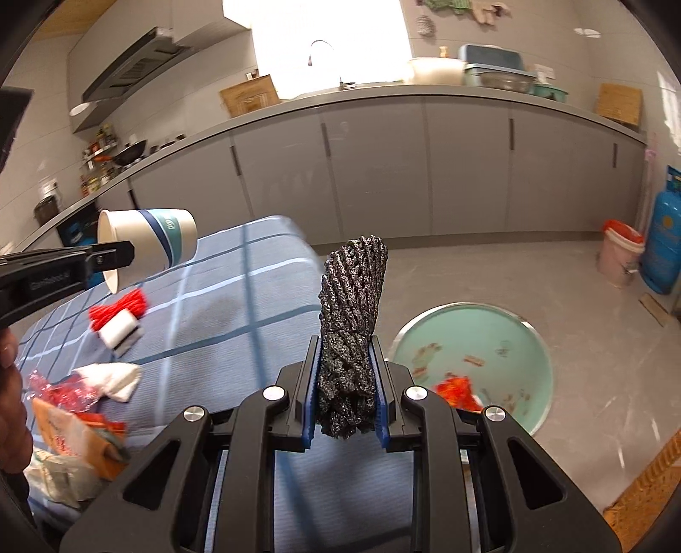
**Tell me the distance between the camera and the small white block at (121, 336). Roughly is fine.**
9 inches.

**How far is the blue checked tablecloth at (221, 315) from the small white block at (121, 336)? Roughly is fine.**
6 inches.

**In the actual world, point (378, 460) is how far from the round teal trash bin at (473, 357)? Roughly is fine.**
13 inches.

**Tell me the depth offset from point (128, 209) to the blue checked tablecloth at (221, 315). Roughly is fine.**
-38 inches.

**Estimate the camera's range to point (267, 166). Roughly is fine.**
43 inches.

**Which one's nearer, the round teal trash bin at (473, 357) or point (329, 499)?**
Point (329, 499).

